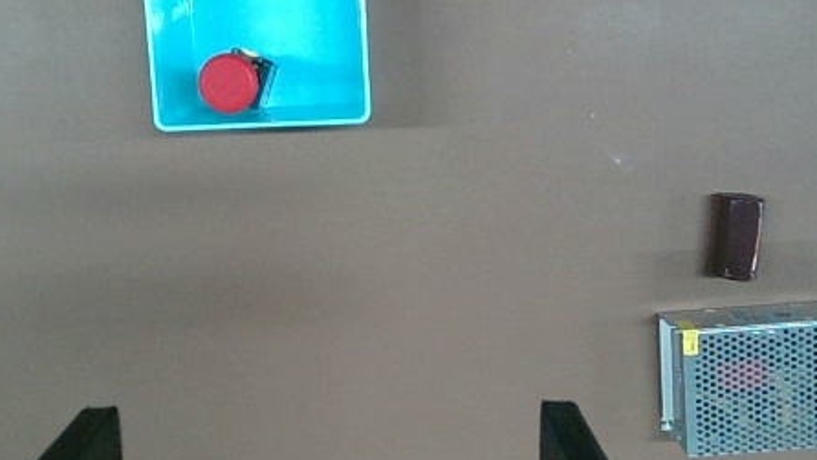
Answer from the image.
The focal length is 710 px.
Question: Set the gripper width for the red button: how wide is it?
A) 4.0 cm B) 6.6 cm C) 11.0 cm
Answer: A)

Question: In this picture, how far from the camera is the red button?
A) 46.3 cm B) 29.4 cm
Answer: A)

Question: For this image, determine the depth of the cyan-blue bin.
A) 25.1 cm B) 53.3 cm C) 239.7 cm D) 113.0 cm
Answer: B)

